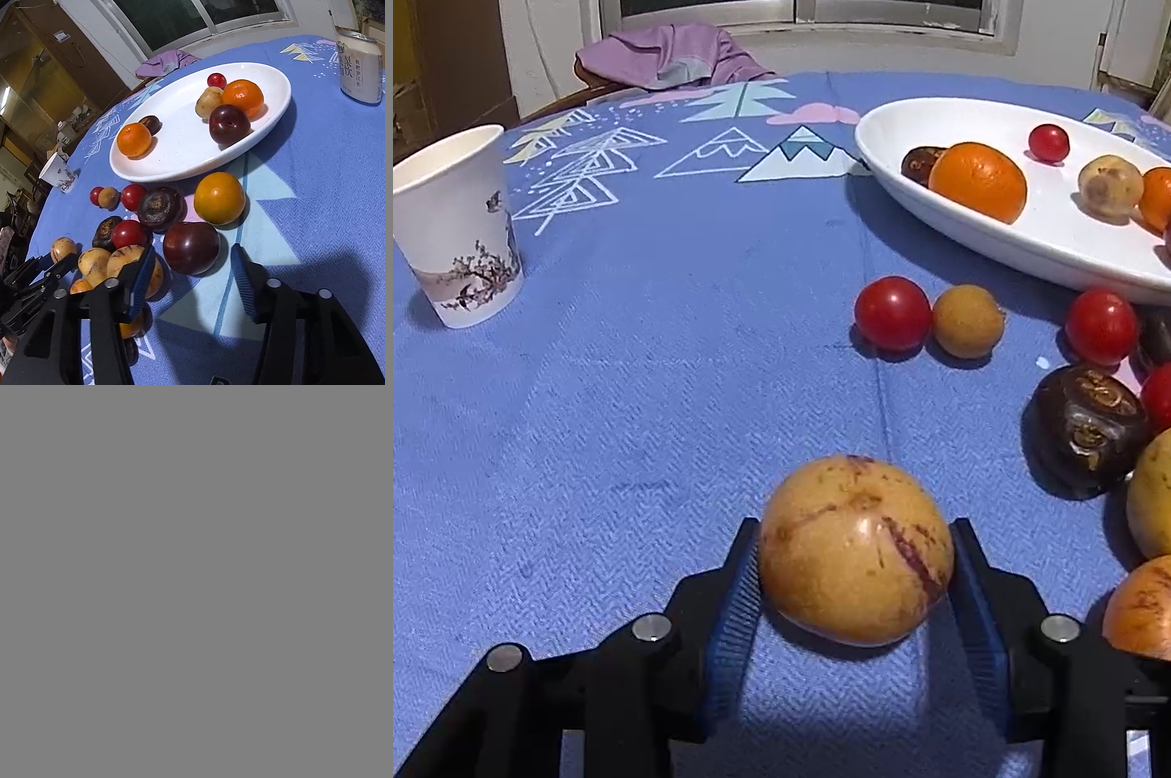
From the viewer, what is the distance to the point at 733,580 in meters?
0.09

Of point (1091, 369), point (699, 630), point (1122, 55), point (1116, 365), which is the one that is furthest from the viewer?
point (1122, 55)

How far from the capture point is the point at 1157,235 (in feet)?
0.79

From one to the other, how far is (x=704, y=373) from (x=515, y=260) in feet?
0.44

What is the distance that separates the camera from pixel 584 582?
0.13 metres

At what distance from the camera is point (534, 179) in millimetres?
348

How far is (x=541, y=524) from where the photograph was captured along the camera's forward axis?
14.4 cm

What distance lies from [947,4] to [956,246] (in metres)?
1.41

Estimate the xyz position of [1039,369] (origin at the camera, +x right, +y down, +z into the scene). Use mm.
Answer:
(98, -8, 175)

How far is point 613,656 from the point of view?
7.1 centimetres

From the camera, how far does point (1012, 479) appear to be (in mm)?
144

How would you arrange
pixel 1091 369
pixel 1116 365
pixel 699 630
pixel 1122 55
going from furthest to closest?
pixel 1122 55 → pixel 1116 365 → pixel 1091 369 → pixel 699 630

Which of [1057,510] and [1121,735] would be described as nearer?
[1121,735]

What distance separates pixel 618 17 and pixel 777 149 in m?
1.26

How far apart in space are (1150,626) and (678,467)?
0.14 meters

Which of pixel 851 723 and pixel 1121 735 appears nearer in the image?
pixel 1121 735

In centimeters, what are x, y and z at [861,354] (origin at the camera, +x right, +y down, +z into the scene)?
(2.9, -1.3, 18.6)

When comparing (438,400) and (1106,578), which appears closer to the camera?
(1106,578)

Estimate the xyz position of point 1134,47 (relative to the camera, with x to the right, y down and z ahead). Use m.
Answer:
(1.012, -1.071, 0.991)

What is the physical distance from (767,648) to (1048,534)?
0.09 meters

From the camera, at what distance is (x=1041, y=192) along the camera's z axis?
273 millimetres

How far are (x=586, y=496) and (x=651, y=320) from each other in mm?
85

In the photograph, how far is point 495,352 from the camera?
202 millimetres
